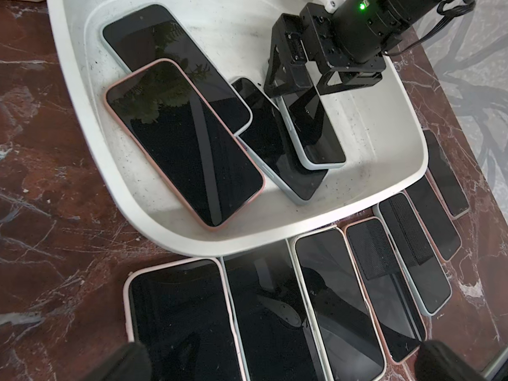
Moving straight along its axis, the tool tip reaches the level of the pink-cased phone @ (x=169, y=183) after 159mm.
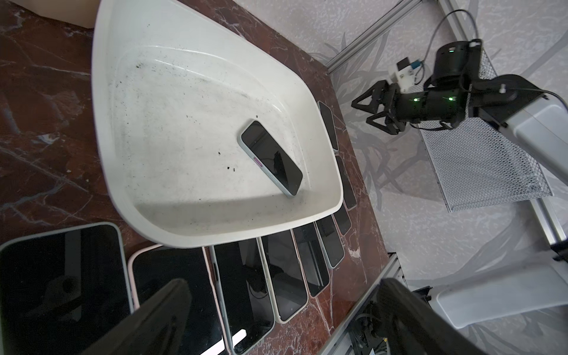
Moving straight along its axis, the tool tip reaches the level of the dark phone @ (x=281, y=255) after 176mm.
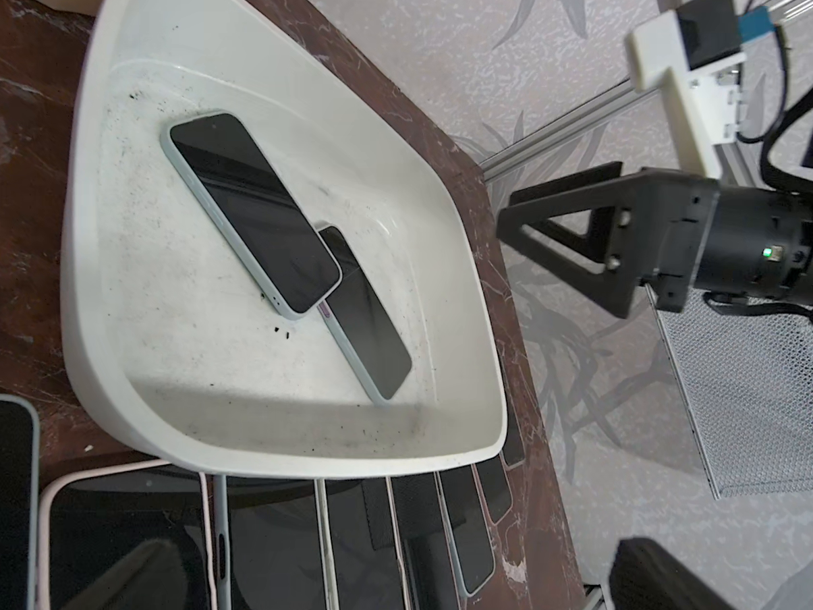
Moving straight along its axis, the tool tip reaches the level of the phone @ (x=211, y=149) after 265mm.
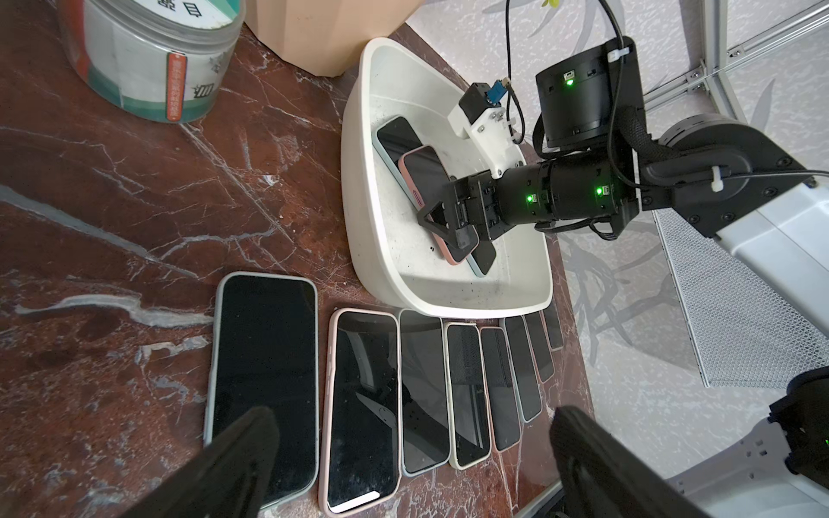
Moving straight along its axis, the tool tip reaches the level of the dark phone @ (x=493, y=339) after 271mm.
